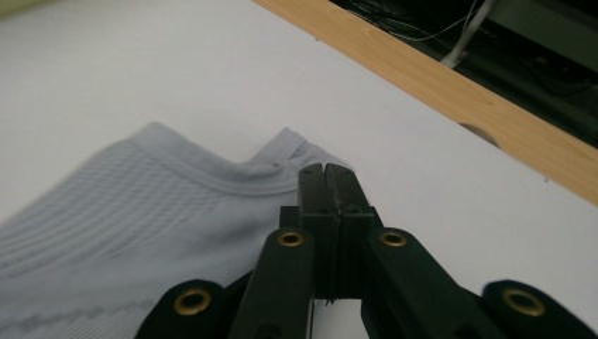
Tell me how far into the scene pixel (420, 133) sits, measured from the camera. Answer in cm. 21.7 centimetres
what is distance of pixel (72, 72) to the camera
Answer in cm. 19.4 centimetres
Which lies at a shorter distance from the camera: pixel (363, 120) or pixel (23, 262)? Pixel (23, 262)
How far off is pixel (583, 91) from whoever took this picture in cm? 156.6 centimetres
From pixel (72, 321), how far is pixel (72, 72) in cm? 16.3 centimetres
